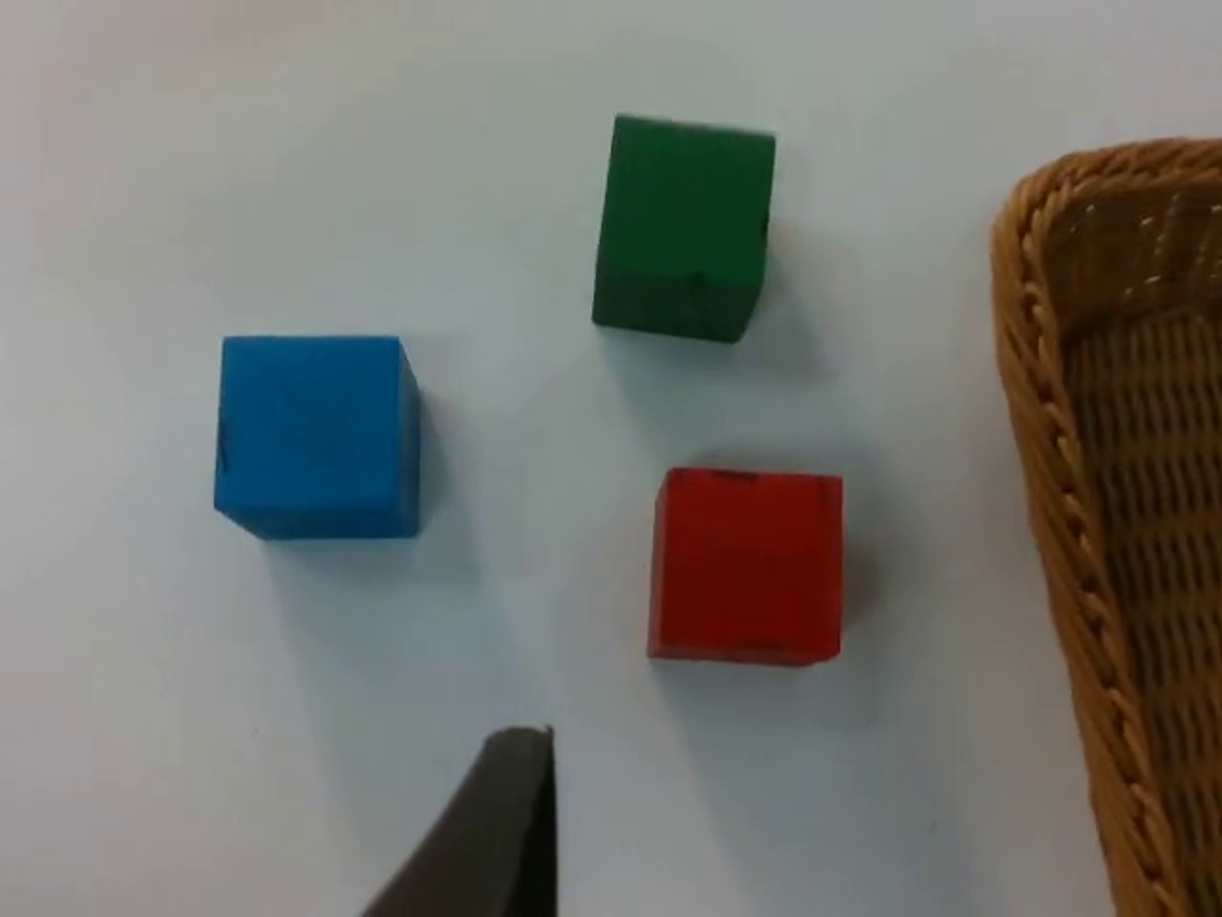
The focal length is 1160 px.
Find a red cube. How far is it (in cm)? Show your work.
Pixel: (745, 566)
Opposite edges: (654, 560), (843, 572)
Size in pixels = sqrt((843 - 654)^2 + (572 - 560)^2) = 189 px
Physical size: about 5.1 cm
Depth = focal length * physical size / size in pixels = 1160 * 5.1 / 189 = 31.3 cm
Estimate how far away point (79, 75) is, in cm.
39.3
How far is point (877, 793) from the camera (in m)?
0.346
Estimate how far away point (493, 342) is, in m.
0.376
